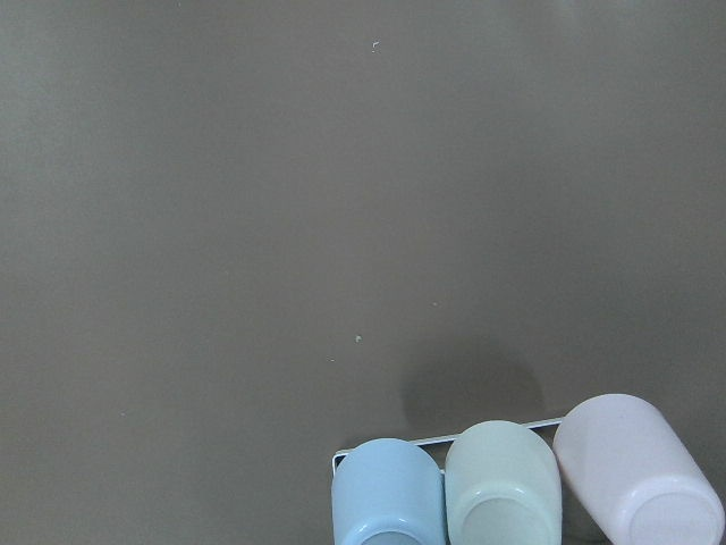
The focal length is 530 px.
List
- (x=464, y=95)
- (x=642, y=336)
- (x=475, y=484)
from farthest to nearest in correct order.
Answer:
1. (x=464, y=95)
2. (x=642, y=336)
3. (x=475, y=484)

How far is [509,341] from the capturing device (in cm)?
43.9

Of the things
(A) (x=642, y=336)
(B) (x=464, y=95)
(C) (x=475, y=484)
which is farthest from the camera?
(B) (x=464, y=95)

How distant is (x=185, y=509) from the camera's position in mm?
436

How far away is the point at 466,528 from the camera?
0.898 feet

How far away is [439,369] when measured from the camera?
43.9cm

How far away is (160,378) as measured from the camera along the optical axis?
449 millimetres

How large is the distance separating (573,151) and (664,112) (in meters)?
0.085

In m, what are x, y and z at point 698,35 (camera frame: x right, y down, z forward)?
(0.294, -0.210, 0.460)

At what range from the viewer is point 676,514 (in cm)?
26.5

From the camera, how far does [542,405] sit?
43.1 centimetres

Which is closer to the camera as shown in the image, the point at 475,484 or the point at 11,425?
the point at 475,484

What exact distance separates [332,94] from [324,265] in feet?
0.505

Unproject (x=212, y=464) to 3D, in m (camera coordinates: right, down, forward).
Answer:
(-0.125, 0.157, 0.439)

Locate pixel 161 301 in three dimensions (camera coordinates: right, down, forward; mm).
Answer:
(-175, 22, 457)

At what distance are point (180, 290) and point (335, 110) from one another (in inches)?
8.20

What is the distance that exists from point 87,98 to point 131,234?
13.7cm

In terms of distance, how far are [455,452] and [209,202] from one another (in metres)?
0.294

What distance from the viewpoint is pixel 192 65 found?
1.585 ft

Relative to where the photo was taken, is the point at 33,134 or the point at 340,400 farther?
the point at 33,134

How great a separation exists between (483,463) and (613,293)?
217mm

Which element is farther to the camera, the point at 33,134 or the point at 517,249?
the point at 33,134

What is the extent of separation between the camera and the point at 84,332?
1.501 feet
